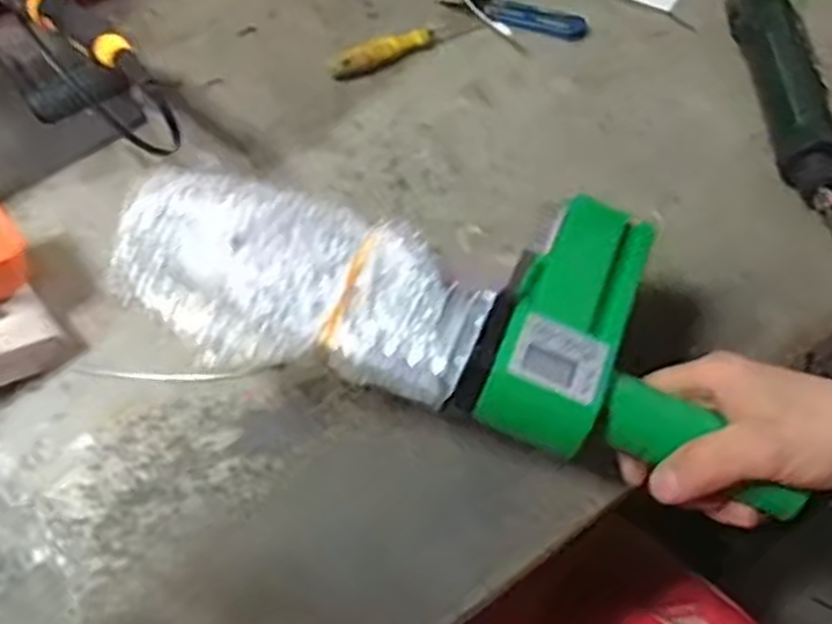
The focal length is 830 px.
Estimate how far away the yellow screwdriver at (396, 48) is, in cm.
59.6
